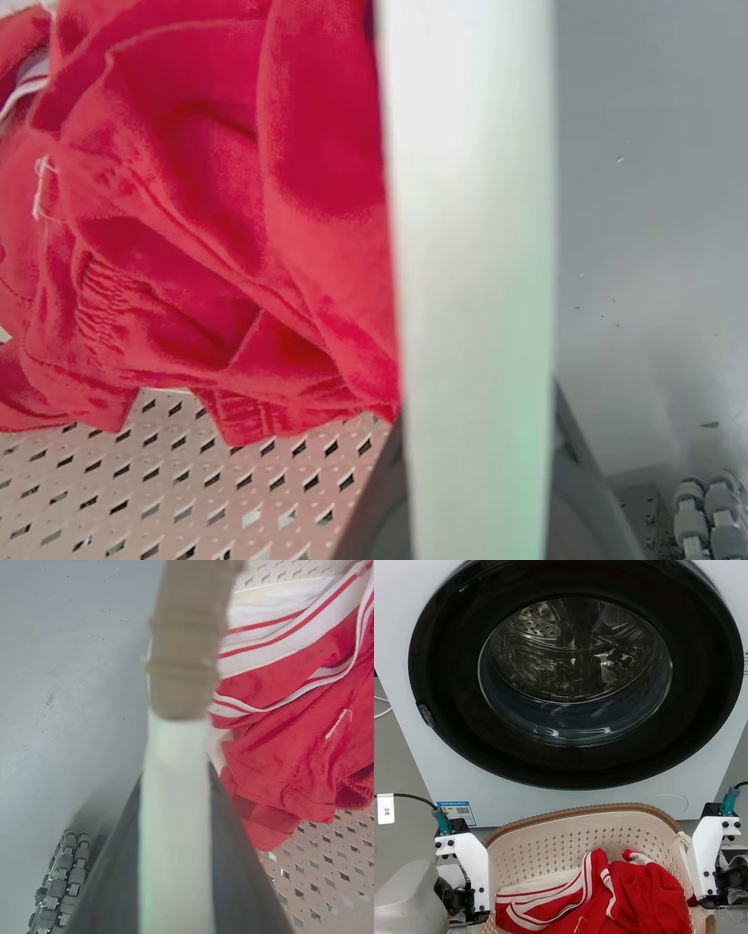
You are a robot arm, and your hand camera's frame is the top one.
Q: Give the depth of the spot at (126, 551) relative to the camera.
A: 21.3 centimeters
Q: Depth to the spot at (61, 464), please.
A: 25.0 centimeters
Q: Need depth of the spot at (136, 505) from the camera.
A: 22.7 centimeters
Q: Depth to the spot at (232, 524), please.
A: 21.3 centimeters
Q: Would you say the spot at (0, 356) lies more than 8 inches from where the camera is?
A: Yes
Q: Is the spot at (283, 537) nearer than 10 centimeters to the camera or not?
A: No
